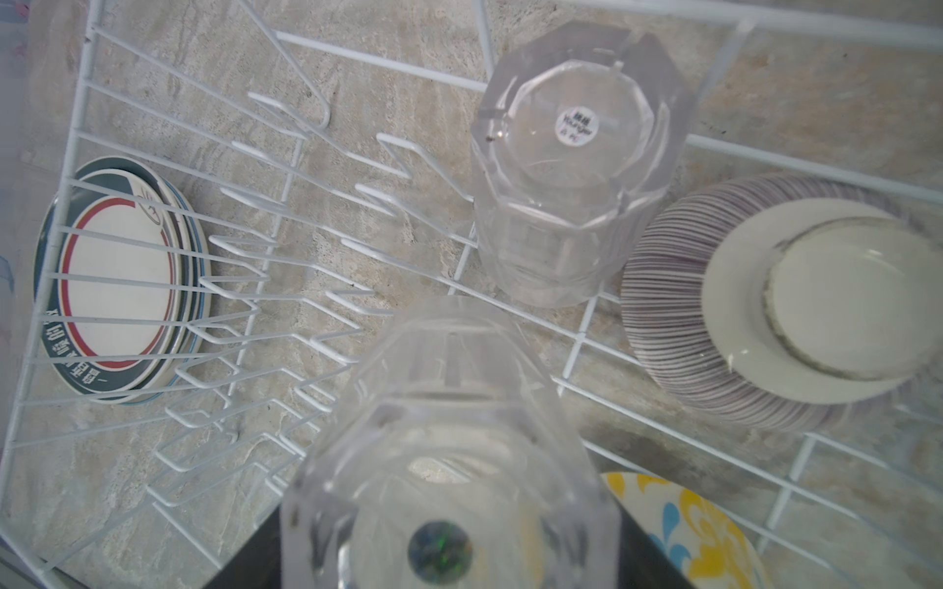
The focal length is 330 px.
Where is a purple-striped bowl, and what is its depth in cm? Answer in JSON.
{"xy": [673, 306], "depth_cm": 14.0}
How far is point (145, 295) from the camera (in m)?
0.29
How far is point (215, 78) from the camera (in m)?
0.30
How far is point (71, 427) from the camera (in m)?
0.37
